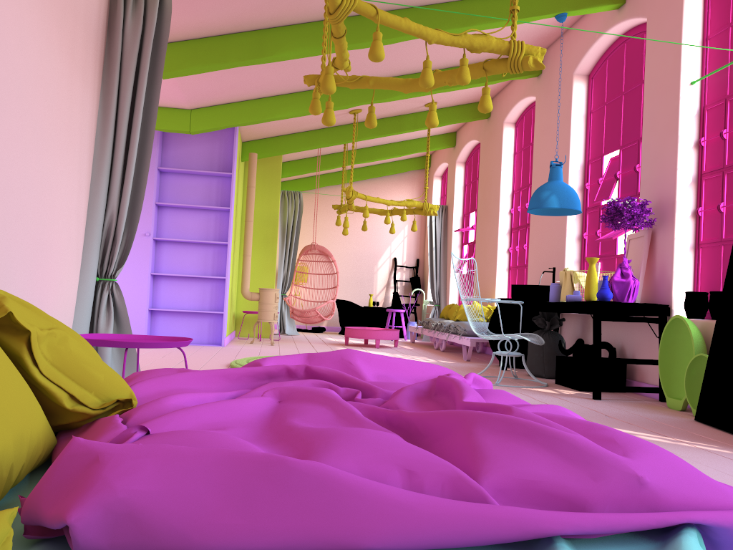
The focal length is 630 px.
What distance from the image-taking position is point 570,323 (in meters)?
7.18

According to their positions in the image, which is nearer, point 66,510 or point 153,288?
point 66,510

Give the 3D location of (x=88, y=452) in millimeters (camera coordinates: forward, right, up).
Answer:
(1113, -487, -299)

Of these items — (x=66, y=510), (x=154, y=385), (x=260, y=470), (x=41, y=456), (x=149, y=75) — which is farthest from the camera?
(x=149, y=75)

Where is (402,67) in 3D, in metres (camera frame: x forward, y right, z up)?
(7.83, 0.45, 2.65)

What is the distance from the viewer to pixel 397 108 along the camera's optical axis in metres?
9.74

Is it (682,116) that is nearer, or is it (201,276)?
(682,116)

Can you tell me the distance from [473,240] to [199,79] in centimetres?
691

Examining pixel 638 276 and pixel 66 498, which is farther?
pixel 638 276

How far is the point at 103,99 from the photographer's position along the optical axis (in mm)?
4000

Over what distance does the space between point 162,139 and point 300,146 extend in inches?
85.8

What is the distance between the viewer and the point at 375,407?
5.93ft

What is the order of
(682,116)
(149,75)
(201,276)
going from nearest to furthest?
(149,75)
(682,116)
(201,276)

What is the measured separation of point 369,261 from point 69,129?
11.0 meters

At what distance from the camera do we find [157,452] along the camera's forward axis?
1.12 m

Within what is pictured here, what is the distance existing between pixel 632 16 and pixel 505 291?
446 cm

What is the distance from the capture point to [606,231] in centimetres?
689

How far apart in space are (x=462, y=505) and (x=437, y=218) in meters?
11.6

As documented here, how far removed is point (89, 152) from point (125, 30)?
85cm

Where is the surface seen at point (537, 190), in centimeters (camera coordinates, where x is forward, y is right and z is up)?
(628, 169, 91)

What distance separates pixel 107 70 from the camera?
403 cm

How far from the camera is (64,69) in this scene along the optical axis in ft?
10.9

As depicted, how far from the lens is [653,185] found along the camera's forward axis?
5.74m
